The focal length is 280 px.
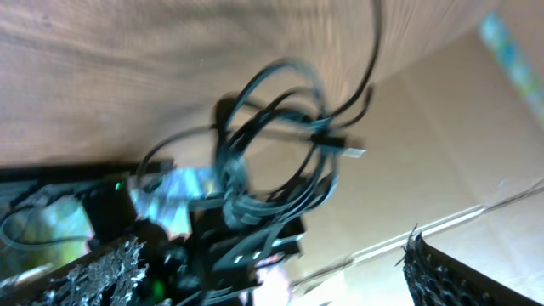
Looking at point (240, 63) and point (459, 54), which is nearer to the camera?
point (240, 63)

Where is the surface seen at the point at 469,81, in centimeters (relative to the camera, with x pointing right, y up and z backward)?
(53.2, 19.6, -74.0)

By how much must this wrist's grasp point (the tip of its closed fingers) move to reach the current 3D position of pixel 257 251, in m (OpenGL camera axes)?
(-0.014, -0.059, -0.167)

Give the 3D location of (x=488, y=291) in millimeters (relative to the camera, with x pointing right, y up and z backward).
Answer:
(48, -31, -61)

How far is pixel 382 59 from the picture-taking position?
1.910 ft

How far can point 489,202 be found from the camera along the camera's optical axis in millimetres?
736

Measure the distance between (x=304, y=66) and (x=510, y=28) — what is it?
575 mm

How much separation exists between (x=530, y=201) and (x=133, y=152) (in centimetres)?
93.7

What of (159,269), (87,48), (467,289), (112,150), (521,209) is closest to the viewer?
(467,289)

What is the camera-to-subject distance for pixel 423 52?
70.7 centimetres

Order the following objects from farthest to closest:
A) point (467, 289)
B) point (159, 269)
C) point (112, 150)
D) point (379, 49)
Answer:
point (379, 49)
point (112, 150)
point (159, 269)
point (467, 289)

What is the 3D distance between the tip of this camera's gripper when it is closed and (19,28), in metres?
0.193

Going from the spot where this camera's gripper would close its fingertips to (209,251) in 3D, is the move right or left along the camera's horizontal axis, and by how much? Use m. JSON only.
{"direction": "left", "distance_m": 0.056}

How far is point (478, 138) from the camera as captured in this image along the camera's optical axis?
0.737 meters

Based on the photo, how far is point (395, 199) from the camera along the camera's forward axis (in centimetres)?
80.2

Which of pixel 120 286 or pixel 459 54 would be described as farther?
pixel 459 54

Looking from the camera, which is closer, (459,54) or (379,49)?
(379,49)

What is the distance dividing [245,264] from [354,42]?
354 millimetres

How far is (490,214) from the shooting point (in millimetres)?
737

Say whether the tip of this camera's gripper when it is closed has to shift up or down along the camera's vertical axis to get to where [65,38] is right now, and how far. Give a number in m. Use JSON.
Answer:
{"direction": "up", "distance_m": 0.109}

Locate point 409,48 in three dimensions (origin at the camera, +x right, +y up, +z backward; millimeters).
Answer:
(301, 231, -606)

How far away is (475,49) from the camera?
735 mm

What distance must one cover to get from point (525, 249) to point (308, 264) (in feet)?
1.907

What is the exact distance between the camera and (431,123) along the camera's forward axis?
0.768 m

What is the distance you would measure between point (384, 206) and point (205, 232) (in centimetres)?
68.4

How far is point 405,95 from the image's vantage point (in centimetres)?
78.3

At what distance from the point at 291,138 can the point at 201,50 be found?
2.082 ft
